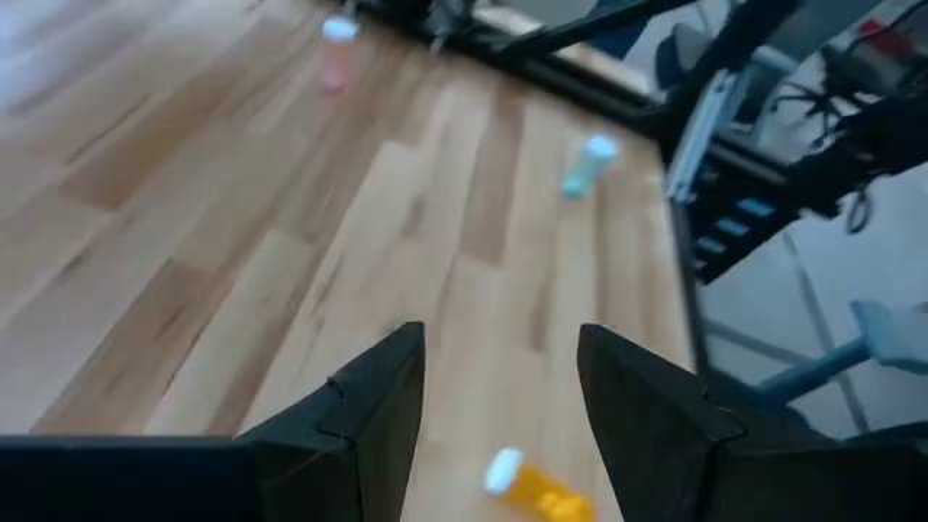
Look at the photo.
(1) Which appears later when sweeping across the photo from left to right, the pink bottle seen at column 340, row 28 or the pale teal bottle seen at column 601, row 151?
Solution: the pale teal bottle
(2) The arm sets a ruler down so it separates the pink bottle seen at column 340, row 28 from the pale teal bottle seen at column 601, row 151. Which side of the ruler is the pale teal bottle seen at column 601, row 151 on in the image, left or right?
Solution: right
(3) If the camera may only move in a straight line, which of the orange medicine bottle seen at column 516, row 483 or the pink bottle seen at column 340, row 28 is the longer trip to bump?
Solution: the pink bottle
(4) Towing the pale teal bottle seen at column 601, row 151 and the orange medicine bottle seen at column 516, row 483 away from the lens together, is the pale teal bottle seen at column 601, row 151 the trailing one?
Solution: no
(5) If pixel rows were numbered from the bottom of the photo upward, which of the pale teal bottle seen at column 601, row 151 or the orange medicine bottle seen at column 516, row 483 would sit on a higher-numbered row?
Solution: the pale teal bottle
